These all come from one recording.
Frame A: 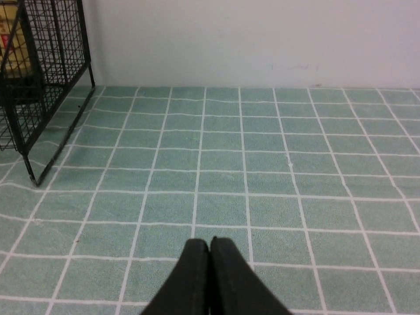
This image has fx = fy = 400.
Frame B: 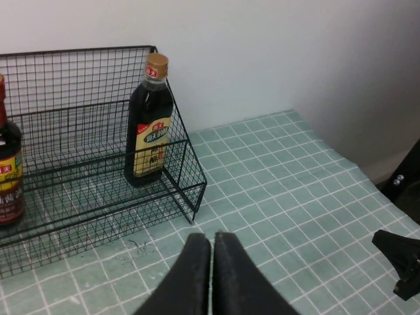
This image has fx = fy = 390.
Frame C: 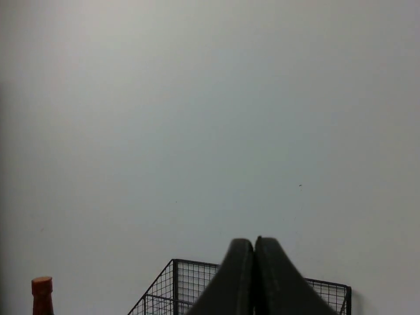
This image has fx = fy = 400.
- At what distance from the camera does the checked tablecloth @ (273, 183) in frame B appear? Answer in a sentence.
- Along the camera's viewing axis, the checked tablecloth @ (273, 183) in frame B is 85.8 cm out.
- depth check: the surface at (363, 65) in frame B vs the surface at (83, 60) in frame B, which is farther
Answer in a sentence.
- Of the surface at (363, 65) in frame B and the surface at (83, 60) in frame B, the one farther from the camera is the surface at (363, 65) in frame B.
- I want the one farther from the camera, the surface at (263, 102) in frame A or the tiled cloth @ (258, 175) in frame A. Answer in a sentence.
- Checking the surface at (263, 102) in frame A against the tiled cloth @ (258, 175) in frame A, the farther from the camera turns out to be the surface at (263, 102) in frame A.
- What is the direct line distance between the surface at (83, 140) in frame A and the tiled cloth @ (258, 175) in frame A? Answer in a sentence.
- The estimated distance from the tiled cloth @ (258, 175) in frame A to the surface at (83, 140) in frame A is 21.0 cm.
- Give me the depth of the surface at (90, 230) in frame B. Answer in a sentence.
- In camera coordinates, the surface at (90, 230) in frame B has a depth of 65.4 cm.
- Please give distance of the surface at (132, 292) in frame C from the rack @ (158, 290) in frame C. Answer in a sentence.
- The segment joining the surface at (132, 292) in frame C and the rack @ (158, 290) in frame C has a length of 6.0 cm.
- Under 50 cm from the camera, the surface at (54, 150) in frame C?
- No.
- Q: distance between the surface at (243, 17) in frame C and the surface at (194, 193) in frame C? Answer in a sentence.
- The Euclidean distance from the surface at (243, 17) in frame C to the surface at (194, 193) in frame C measures 32.4 cm.
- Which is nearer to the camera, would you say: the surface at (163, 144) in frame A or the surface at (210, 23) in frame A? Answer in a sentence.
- Between the surface at (210, 23) in frame A and the surface at (163, 144) in frame A, the nearer to the camera turns out to be the surface at (163, 144) in frame A.
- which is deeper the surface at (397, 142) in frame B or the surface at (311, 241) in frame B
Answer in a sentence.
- Ranking the surface at (397, 142) in frame B and the surface at (311, 241) in frame B by depth, the farther comes out as the surface at (397, 142) in frame B.
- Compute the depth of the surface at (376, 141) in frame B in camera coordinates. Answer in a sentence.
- The camera is separated from the surface at (376, 141) in frame B by 159.0 cm.
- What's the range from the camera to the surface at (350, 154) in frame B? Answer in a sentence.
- Looking through the camera, the surface at (350, 154) in frame B is about 153.6 cm away.
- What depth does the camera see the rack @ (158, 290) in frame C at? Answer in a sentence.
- The camera's distance to the rack @ (158, 290) in frame C comes out to 82.9 cm.
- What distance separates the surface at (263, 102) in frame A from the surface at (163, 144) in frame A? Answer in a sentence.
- The vector from the surface at (263, 102) in frame A to the surface at (163, 144) in frame A has a length of 16.6 cm.
